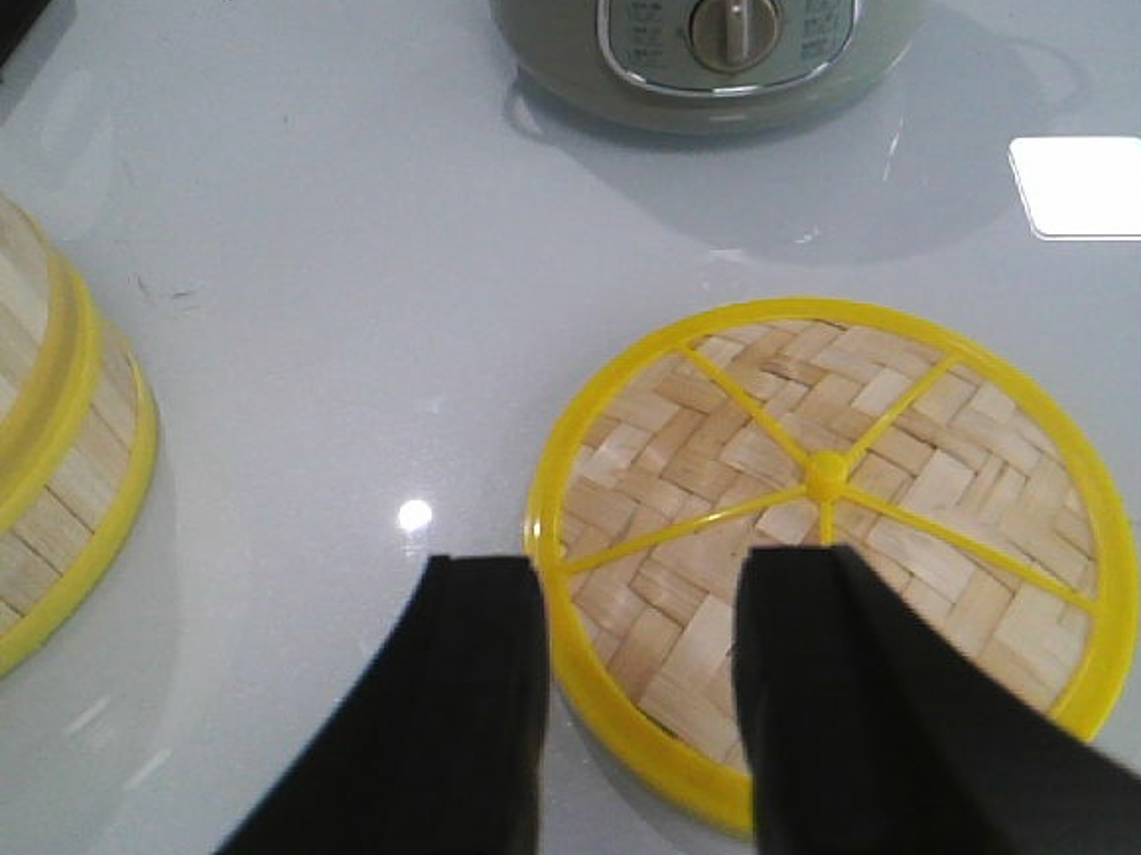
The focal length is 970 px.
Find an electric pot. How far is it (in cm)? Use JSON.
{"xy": [667, 18], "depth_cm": 44.2}
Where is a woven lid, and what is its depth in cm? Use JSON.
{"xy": [791, 422], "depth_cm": 36.4}
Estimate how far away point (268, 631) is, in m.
0.36
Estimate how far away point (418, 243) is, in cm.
48.4
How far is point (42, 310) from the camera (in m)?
0.34
